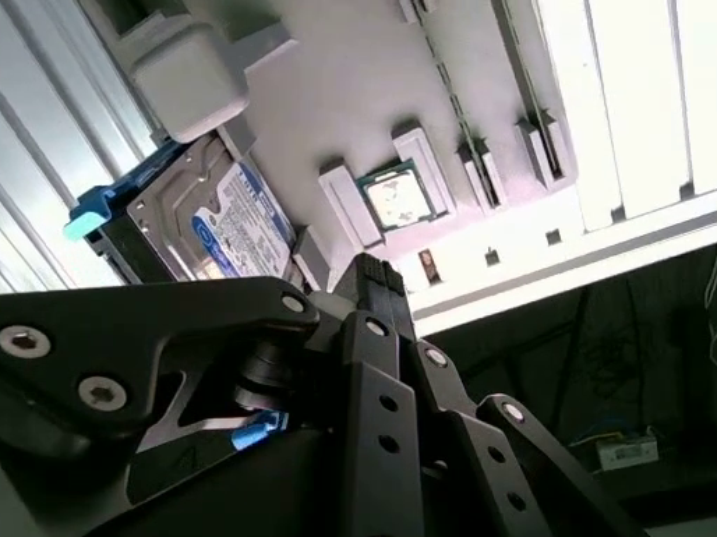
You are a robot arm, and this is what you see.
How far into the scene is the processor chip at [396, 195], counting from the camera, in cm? Depth: 33 centimetres.
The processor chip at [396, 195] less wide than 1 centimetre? no
